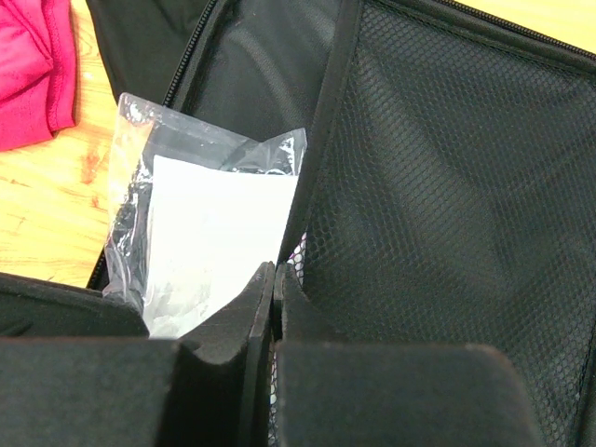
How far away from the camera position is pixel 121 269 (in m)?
0.16

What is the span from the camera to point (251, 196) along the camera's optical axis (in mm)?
165

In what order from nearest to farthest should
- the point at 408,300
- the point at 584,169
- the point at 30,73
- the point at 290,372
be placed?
the point at 290,372
the point at 408,300
the point at 584,169
the point at 30,73

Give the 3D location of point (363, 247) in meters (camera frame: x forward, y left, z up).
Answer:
(0.167, -0.027, -0.010)

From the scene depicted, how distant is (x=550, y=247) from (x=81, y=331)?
190 mm

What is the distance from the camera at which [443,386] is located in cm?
3.1

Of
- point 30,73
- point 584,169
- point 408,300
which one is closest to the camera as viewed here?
point 408,300

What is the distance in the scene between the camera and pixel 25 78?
31.3 cm

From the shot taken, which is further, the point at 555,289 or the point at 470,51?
the point at 470,51

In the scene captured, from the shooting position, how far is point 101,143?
0.32m

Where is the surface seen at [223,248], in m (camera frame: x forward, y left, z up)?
(0.164, 0.031, -0.010)

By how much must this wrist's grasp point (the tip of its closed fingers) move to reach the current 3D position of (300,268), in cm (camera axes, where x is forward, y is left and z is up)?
(1.3, -0.9, 0.1)

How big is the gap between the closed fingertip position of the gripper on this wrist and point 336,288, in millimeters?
28

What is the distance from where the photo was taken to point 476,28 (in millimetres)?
196

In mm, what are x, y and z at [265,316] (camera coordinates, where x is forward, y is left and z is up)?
(94, 8, -22)

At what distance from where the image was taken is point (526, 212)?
18.1 cm

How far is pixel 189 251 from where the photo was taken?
0.532 feet

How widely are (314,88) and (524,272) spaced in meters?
0.12

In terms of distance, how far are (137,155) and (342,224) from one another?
8.8 centimetres

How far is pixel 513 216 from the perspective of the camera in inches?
7.07

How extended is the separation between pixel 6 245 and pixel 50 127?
0.334 feet

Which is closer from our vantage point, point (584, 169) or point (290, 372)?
point (290, 372)

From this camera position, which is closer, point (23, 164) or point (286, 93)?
point (286, 93)

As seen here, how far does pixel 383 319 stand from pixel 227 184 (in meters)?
0.08

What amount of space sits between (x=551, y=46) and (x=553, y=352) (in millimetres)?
148

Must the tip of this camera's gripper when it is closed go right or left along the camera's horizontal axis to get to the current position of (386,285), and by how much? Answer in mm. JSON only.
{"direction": "right", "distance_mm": 44}

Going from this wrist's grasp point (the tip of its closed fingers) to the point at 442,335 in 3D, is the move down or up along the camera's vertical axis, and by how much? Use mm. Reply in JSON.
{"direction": "down", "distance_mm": 28}
